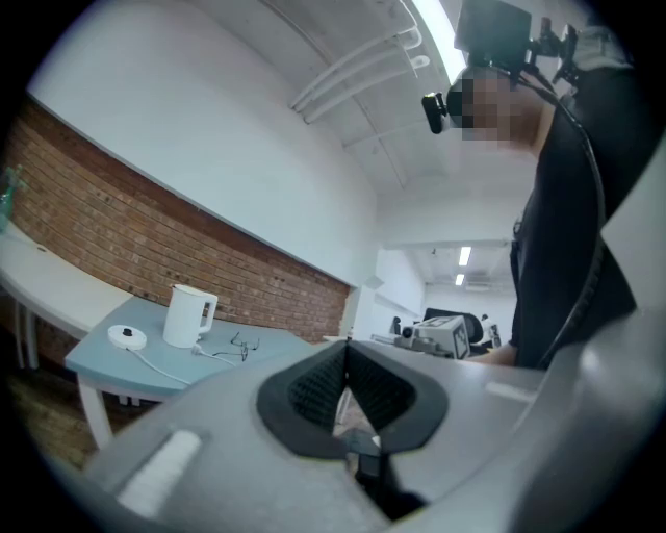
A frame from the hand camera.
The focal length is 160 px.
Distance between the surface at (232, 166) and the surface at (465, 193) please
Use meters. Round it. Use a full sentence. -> The distance separating the surface at (232, 166) and the surface at (465, 193) is roughly 2.6 m.
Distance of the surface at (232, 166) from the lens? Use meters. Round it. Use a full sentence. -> The surface at (232, 166) lies at roughly 0.9 m from the camera.
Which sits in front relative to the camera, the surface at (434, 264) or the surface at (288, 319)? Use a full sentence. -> Weighing the surface at (434, 264) against the surface at (288, 319) for camera distance, the nearer is the surface at (288, 319).
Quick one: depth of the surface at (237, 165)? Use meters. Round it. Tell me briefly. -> The surface at (237, 165) sits 0.9 m from the camera.
